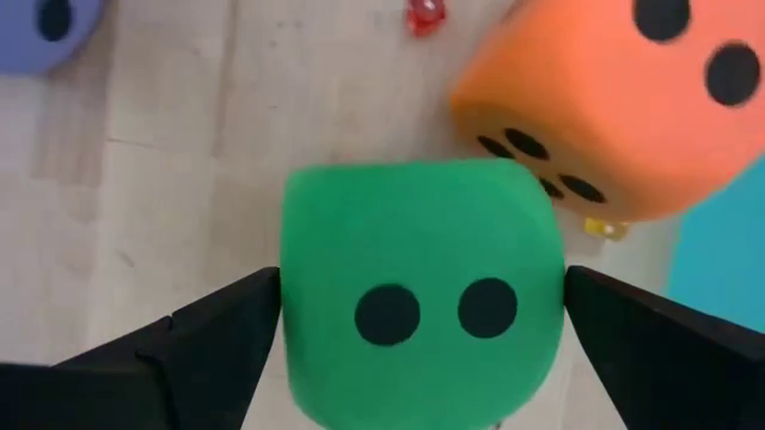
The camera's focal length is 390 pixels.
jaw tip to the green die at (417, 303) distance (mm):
19
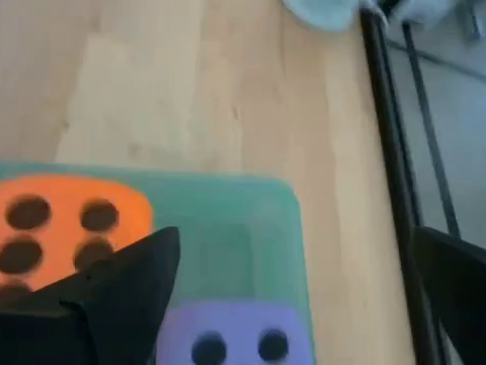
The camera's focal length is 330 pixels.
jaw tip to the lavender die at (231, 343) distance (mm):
67
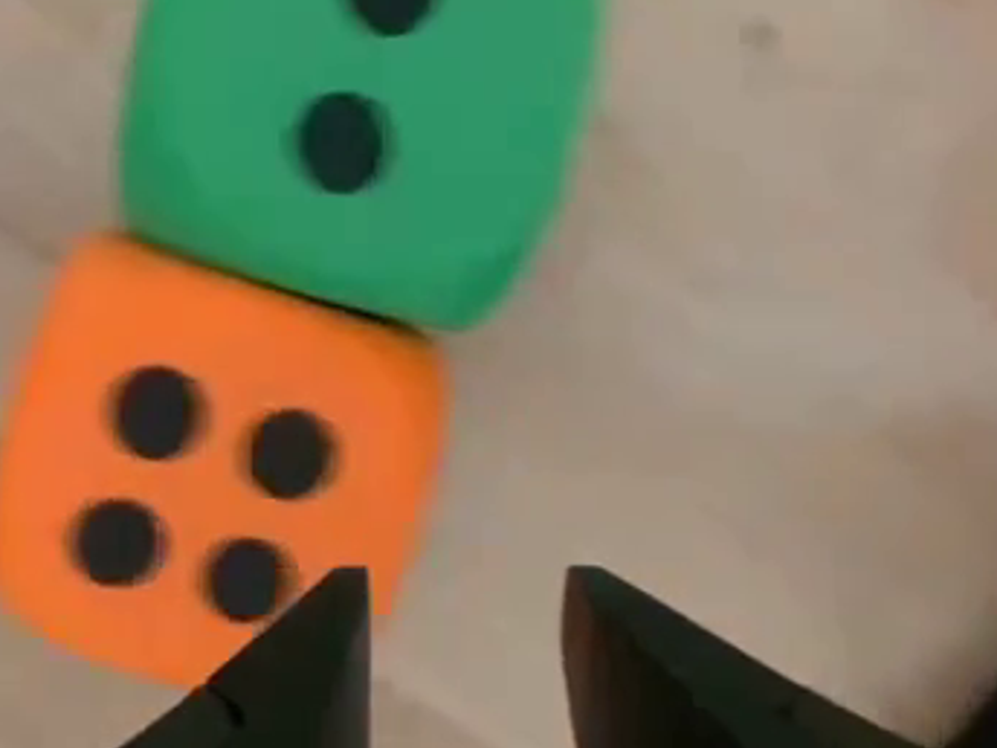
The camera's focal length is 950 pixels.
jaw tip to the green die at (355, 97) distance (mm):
87
